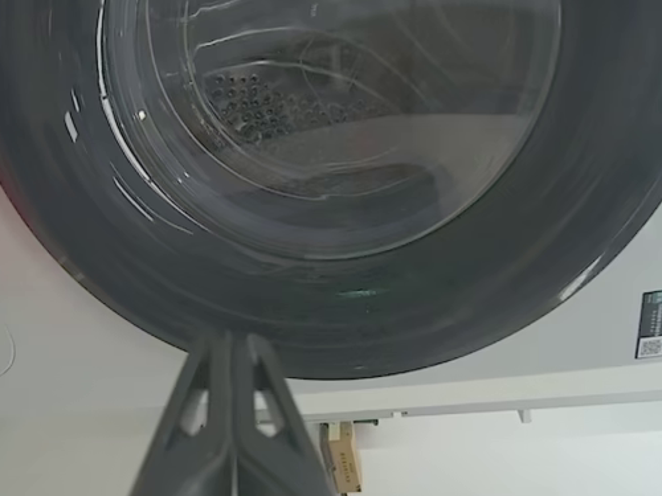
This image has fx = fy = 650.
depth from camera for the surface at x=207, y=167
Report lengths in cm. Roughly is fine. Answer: Its depth is about 51 centimeters.
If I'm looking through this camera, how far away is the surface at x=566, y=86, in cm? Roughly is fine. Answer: The depth is 47 centimeters.
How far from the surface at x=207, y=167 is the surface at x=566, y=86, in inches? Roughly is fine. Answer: Roughly 10 inches in a straight line.
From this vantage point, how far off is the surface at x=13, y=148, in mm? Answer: Depth: 444 millimeters.
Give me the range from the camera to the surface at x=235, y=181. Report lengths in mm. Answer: It's about 516 millimeters away.
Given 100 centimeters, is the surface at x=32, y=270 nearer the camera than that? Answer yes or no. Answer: Yes.
